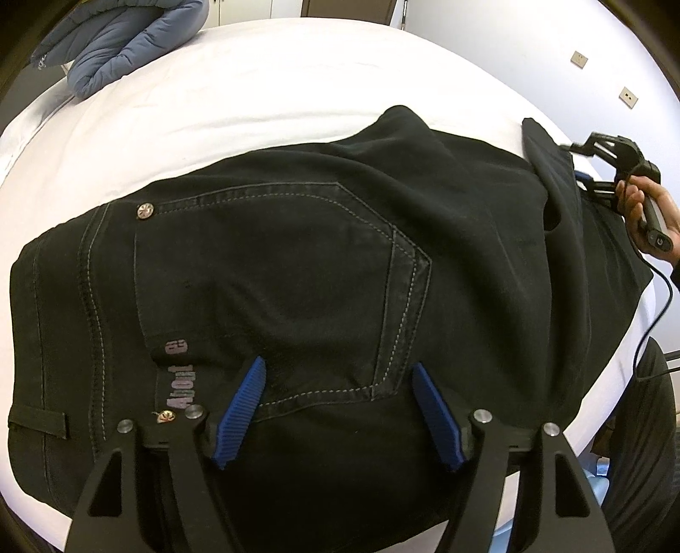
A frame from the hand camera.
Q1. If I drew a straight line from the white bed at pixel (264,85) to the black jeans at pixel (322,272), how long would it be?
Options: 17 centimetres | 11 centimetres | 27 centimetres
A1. 27 centimetres

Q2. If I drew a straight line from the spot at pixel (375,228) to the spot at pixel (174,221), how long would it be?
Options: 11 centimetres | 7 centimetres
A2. 11 centimetres

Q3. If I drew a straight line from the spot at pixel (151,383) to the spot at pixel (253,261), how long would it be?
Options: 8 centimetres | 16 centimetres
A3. 8 centimetres

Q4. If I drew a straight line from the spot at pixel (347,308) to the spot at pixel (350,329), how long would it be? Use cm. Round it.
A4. 1 centimetre

